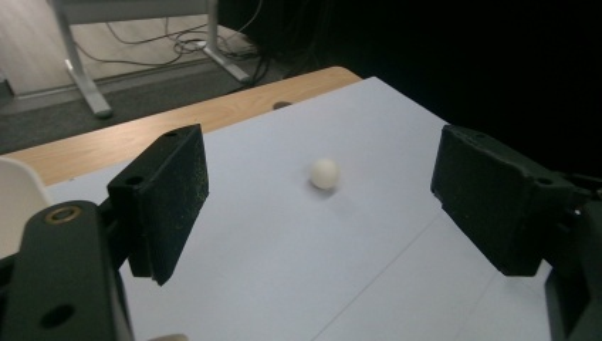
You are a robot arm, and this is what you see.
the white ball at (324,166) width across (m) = 0.04
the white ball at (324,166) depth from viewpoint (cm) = 40
